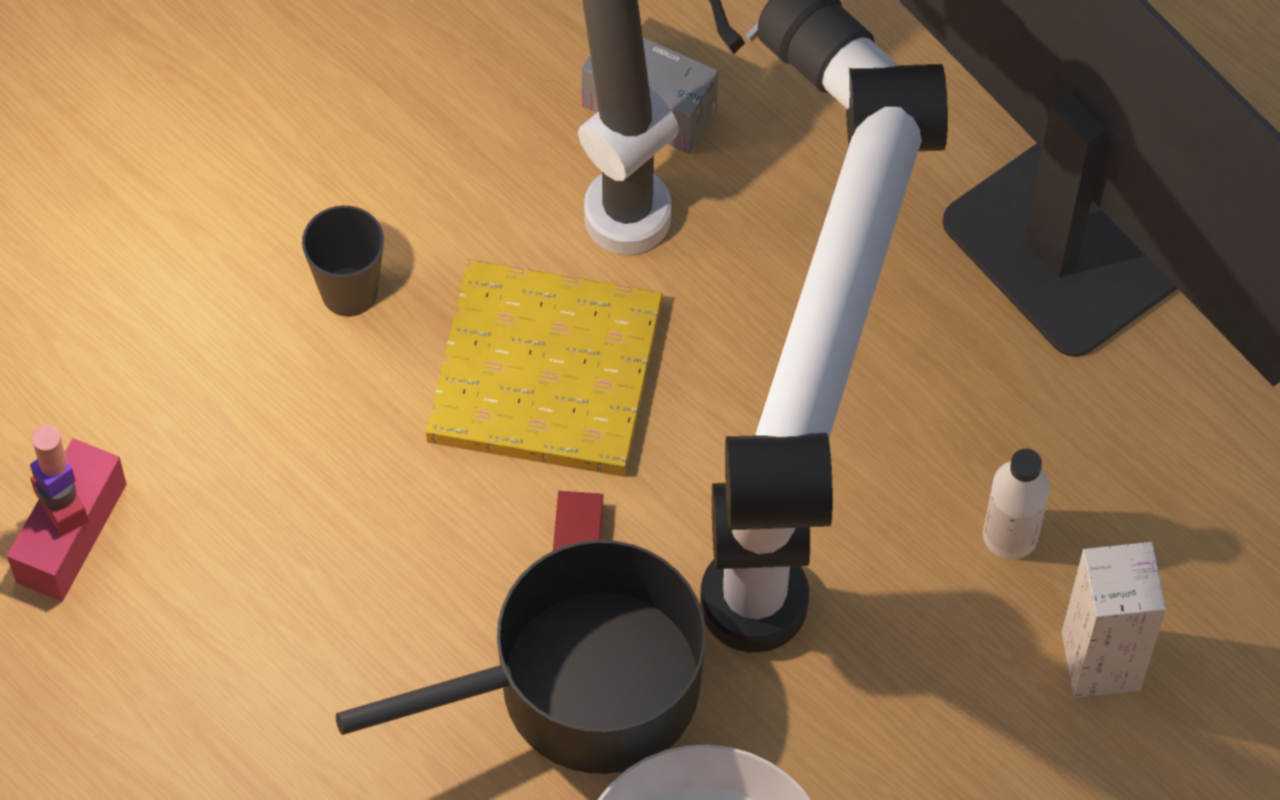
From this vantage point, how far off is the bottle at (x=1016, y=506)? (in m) 3.73 m
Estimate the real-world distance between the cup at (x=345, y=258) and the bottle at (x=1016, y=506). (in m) 0.75 m
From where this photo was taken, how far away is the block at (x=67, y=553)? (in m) 3.76 m
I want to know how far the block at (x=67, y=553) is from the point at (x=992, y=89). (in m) 1.04 m
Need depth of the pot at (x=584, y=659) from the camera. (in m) 3.78 m
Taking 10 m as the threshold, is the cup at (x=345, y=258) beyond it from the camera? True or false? false
